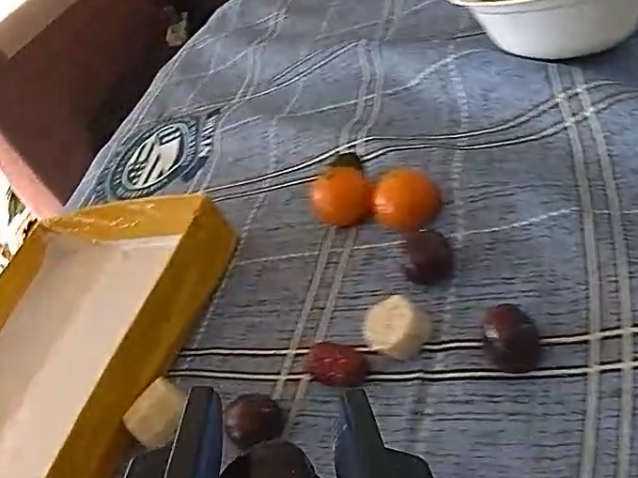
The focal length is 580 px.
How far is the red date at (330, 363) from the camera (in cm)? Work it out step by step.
Real span ≈ 3.0 cm
Endpoints: (306, 359), (368, 371)
Span in pixels = √((368 − 306)² + (371 − 359)²) = 63 px
Distance from the camera = focal length × real span ÷ span in pixels = 580 × 3.0 ÷ 63 = 27.6 cm
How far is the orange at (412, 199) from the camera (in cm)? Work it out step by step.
Real span ≈ 3.7 cm
Endpoints: (373, 199), (440, 199)
Span in pixels = 440 − 373 = 67 px
Distance from the camera = focal length × real span ÷ span in pixels = 580 × 3.7 ÷ 67 = 32.0 cm
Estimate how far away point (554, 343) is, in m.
0.223
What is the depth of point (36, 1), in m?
1.473
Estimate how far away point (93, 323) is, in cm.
42.1
